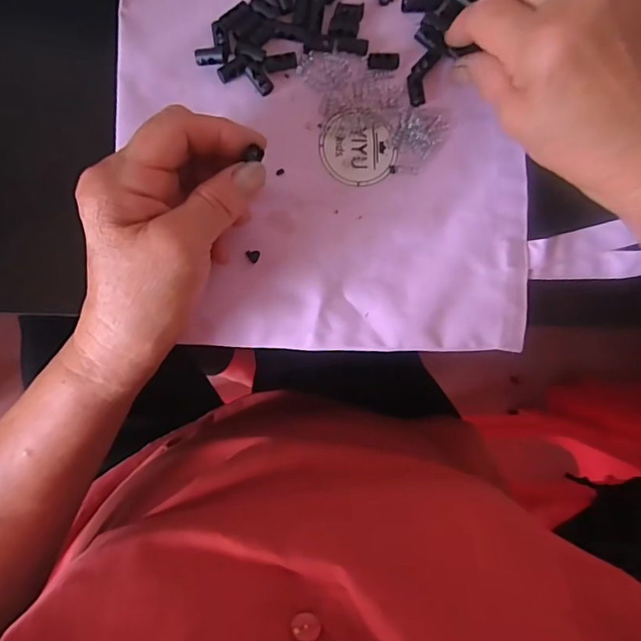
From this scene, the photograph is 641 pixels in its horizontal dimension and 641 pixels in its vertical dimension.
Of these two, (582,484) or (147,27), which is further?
(582,484)

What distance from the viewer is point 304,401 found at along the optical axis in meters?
0.463

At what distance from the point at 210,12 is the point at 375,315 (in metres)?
0.206

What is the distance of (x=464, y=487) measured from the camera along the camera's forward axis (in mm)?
284

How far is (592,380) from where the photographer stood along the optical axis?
3.322 ft

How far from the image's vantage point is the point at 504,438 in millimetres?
1117

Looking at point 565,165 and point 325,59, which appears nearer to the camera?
point 565,165

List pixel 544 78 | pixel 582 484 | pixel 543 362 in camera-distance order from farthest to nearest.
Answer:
pixel 543 362
pixel 582 484
pixel 544 78

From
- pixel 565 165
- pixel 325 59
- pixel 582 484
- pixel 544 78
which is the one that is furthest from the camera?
pixel 582 484

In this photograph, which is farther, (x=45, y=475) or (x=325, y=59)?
(x=325, y=59)

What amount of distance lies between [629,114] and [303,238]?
0.170 m

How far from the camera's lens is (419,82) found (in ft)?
1.000

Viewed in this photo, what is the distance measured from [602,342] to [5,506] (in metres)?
1.016

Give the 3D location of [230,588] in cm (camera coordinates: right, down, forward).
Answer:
(-4.0, 11.6, 21.5)

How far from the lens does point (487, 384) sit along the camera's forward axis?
1106 millimetres

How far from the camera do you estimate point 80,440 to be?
23.8cm

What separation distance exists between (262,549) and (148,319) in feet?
0.384

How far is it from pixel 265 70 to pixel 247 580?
27.4 cm

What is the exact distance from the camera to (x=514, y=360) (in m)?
1.070

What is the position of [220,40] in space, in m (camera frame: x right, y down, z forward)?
(-0.060, -0.166, 0.286)

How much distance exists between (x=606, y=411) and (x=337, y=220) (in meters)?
0.914

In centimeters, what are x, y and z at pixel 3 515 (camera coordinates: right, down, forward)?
(-16.2, 9.9, 23.9)

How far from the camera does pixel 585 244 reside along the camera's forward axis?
0.323m
